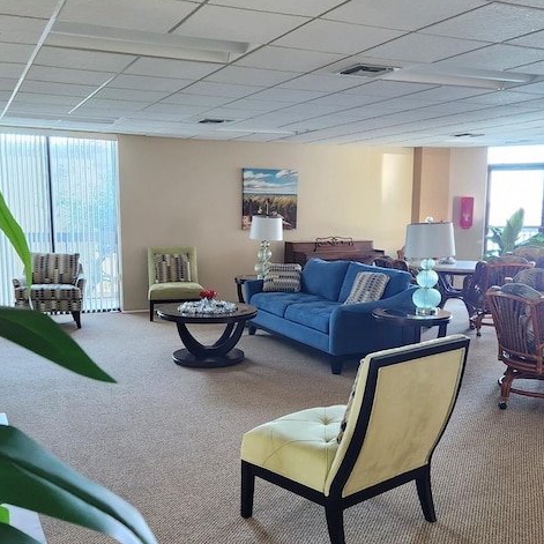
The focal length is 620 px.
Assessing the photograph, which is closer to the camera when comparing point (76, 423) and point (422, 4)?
point (422, 4)

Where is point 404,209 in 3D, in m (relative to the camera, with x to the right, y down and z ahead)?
(2.25, -1.05, 10.58)

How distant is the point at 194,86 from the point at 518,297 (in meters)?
3.01

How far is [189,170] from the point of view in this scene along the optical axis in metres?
8.92

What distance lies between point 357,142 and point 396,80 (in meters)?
4.53

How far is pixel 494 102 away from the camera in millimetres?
5864

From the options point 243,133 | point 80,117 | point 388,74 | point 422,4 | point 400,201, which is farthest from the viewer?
point 400,201

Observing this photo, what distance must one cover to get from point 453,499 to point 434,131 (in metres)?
5.82

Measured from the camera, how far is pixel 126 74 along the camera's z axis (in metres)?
4.63

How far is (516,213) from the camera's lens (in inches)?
390

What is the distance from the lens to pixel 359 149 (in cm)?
1003

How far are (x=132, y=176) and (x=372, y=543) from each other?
678 centimetres

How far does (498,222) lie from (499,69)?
22.2ft

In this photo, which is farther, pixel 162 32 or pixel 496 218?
pixel 496 218

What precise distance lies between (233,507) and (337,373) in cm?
265

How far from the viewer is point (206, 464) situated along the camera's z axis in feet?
11.6

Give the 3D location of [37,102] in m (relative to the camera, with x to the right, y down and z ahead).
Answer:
(-2.23, -1.61, 5.87)

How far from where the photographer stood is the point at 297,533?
280cm

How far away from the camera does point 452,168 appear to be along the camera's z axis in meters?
10.5

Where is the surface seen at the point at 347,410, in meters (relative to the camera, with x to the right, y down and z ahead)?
(0.32, 0.60, 2.63)

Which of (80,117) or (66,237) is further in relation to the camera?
(66,237)

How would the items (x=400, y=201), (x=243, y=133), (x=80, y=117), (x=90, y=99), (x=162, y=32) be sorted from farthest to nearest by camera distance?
(x=400, y=201)
(x=243, y=133)
(x=80, y=117)
(x=90, y=99)
(x=162, y=32)

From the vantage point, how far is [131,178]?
336 inches
